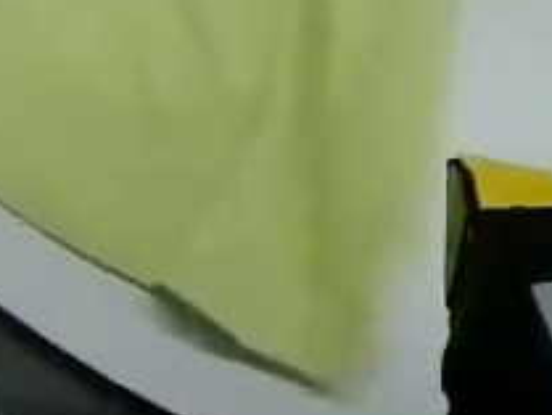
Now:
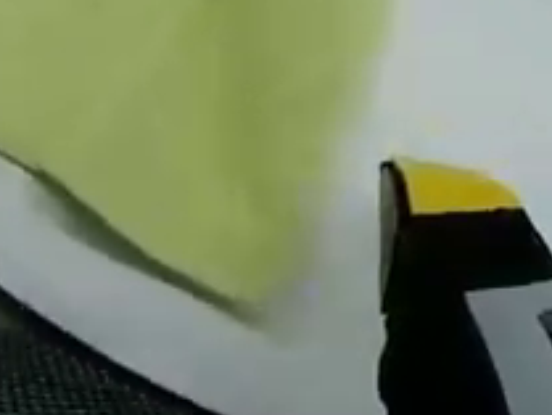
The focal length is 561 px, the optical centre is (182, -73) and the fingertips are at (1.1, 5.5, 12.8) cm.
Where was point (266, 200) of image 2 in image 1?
[342, 292]
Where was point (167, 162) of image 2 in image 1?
[263, 275]
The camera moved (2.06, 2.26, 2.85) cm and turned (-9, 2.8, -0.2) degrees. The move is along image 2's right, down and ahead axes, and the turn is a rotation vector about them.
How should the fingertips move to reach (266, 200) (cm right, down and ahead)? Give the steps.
Match in image 1: (342, 292)
Lens distortion: too large to triangulate
Depth ≈ 12.6 cm
Right of the camera ≈ 2.1 cm
Down from the camera ≈ 6.8 cm
Offset = (right, down, depth) − fingertips = (2.1, 6.8, 12.6) − (1.1, 5.5, 12.8) = (1.0, 1.3, -0.2) cm
Is that point where the fingertips would close? maybe
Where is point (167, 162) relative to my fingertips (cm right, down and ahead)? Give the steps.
Match in image 1: (263, 275)
Lens distortion: too large to triangulate
Depth ≈ 13.8 cm
Right of the camera ≈ -0.4 cm
Down from the camera ≈ 6.2 cm
Offset = (right, down, depth) − fingertips = (-0.4, 6.2, 13.8) − (1.1, 5.5, 12.8) = (-1.5, 0.7, 1.0) cm
Is that point where the fingertips would close? maybe
